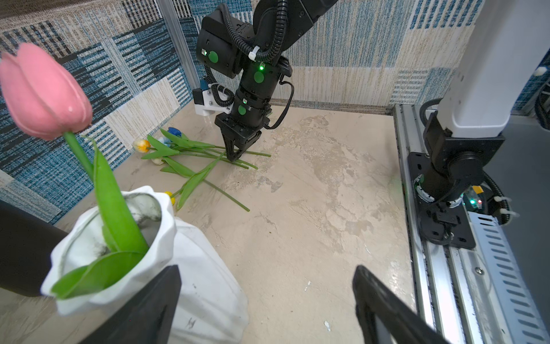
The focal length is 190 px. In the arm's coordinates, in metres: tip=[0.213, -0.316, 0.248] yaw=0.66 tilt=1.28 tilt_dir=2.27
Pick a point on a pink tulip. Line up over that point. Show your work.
Pink tulip: at (48, 104)
Going straight down, the gripper lands: below the picture
Offset right in the picture ≈ -0.101 m
Offset up in the picture ≈ 0.061 m
Picture right, in the arm's axes = (cos(yaw), sin(yaw)) = (cos(0.66), sin(0.66)) = (0.790, 0.613)
Picture up, in the arm's axes = (-sin(yaw), cos(yaw)) = (-0.613, 0.790)
Move = offset right × picture right + offset up × picture up = -0.101 × (0.790, 0.613) + 0.061 × (-0.613, 0.790) = (-0.117, -0.014) m
Goal = tip + move = (0.213, -0.316) + (-0.117, -0.014) = (0.096, -0.330) m
Length of the move = √((-0.117)² + (-0.014)²) = 0.118 m
Lined up before moving (within 0.02 m)? 0.118 ≥ 0.02, so no
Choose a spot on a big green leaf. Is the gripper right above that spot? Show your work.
Big green leaf: at (90, 278)
Going straight down, the gripper lands: below the picture
Offset right in the picture ≈ -0.077 m
Offset up in the picture ≈ -0.003 m
Picture right, in the arm's axes = (cos(yaw), sin(yaw)) = (cos(0.66), sin(0.66)) = (0.790, 0.613)
Picture up, in the arm's axes = (-sin(yaw), cos(yaw)) = (-0.613, 0.790)
Move = offset right × picture right + offset up × picture up = -0.077 × (0.790, 0.613) + (-0.003) × (-0.613, 0.790) = (-0.059, -0.050) m
Goal = tip + move = (0.213, -0.316) + (-0.059, -0.050) = (0.154, -0.366) m
Length of the move = √((-0.059)² + (-0.050)²) = 0.077 m
Lined up (within 0.02 m)? 0.077 ≥ 0.02, so no
